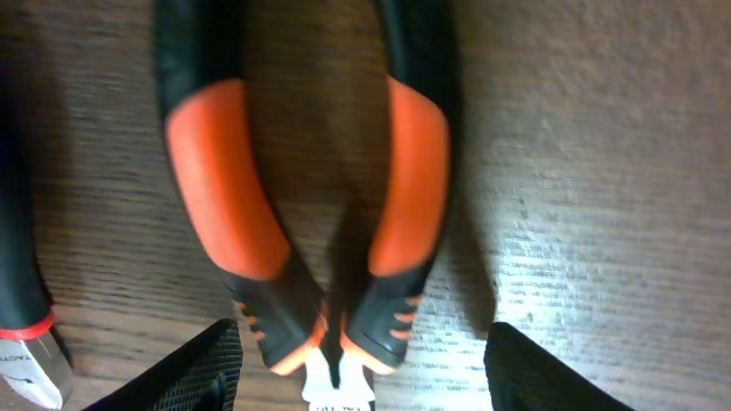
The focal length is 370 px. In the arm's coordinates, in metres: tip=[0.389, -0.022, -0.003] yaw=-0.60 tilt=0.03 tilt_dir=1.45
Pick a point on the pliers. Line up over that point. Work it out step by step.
Pliers: at (278, 295)
Going straight down, the gripper lands at: (361, 340)
Error right in the picture ≈ -0.018 m
Error up in the picture ≈ 0.021 m
Picture right, in the arm's axes = (cos(yaw), sin(yaw)) = (cos(-0.60), sin(-0.60)) = (0.825, -0.565)
Picture up, in the arm's axes = (-sin(yaw), cos(yaw)) = (0.565, 0.825)
Move = error right × picture right + error up × picture up = -0.018 × (0.825, -0.565) + 0.021 × (0.565, 0.825) = (-0.003, 0.027) m
Target = tip + move = (0.389, -0.022) + (-0.003, 0.027) = (0.386, 0.005) m
Length of the move = √((-0.003)² + 0.027²) = 0.027 m
Lined up before moving (within 0.02 m)? 0.027 ≥ 0.02, so no
